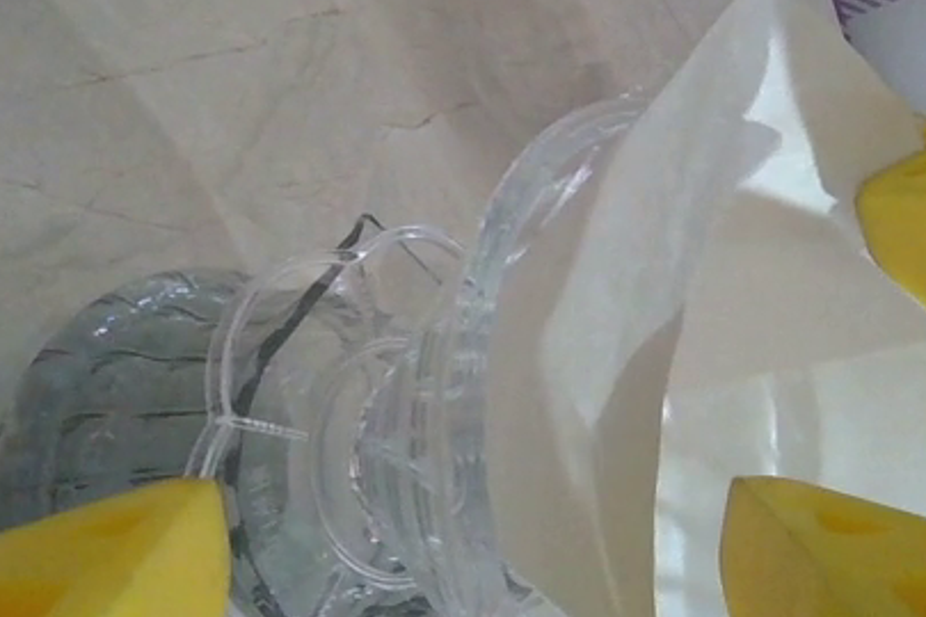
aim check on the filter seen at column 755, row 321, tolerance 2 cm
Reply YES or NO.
NO
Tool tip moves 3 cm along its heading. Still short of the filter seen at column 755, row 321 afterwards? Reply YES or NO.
YES
